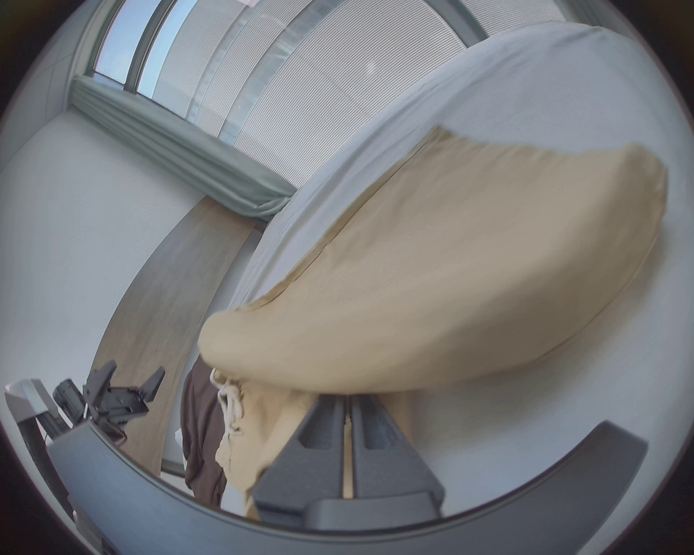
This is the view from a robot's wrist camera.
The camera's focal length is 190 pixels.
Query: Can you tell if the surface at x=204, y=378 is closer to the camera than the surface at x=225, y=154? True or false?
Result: true
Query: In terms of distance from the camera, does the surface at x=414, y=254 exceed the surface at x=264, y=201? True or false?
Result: false
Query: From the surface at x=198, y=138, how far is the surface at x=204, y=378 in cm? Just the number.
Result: 120.7
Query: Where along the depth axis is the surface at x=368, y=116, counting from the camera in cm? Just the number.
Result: 80.0
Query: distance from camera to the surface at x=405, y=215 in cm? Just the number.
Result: 15.0
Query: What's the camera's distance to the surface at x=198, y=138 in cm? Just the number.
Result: 72.7
